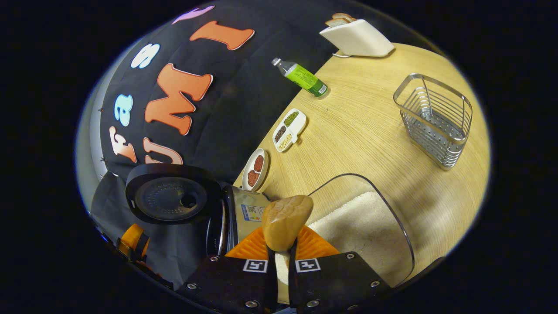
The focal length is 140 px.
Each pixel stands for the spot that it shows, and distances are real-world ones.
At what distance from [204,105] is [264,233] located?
2.126ft

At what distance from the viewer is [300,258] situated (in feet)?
0.24

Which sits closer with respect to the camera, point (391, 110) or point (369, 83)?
point (391, 110)

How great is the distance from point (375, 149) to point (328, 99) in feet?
0.83

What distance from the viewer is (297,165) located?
37.4 cm

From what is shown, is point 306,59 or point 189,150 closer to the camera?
point 306,59

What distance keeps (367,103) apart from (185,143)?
0.79 meters

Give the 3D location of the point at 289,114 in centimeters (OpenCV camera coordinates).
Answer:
(3.9, -20.0, 51.5)

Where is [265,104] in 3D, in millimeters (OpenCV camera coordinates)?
(-65, -294, 593)

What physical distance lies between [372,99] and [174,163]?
0.97 metres

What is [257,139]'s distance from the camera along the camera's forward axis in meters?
0.72

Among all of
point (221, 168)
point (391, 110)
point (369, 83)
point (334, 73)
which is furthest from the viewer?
point (221, 168)

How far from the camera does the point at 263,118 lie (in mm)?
641

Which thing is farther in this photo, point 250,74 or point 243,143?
point 243,143

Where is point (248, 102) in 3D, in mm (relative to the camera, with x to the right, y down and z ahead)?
(-141, -298, 570)

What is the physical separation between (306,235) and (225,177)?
2.701 feet

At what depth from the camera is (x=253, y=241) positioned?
0.314ft

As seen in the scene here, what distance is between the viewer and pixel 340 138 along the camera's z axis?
0.28 m

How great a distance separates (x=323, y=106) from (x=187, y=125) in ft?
2.04

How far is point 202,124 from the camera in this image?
1.911ft

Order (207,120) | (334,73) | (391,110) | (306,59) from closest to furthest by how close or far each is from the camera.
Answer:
(391,110) → (334,73) → (306,59) → (207,120)

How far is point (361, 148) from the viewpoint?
22.2 cm

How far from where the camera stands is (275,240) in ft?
0.28
